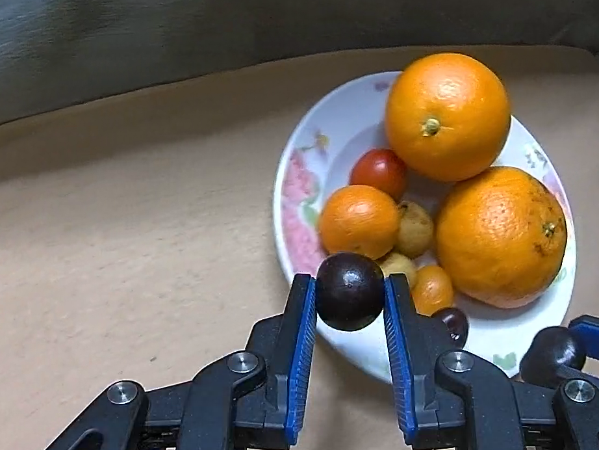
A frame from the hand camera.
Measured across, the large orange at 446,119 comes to 0.06 meters.
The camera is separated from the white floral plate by 0.21 meters.
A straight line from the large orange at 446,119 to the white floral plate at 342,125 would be 0.06 meters long.
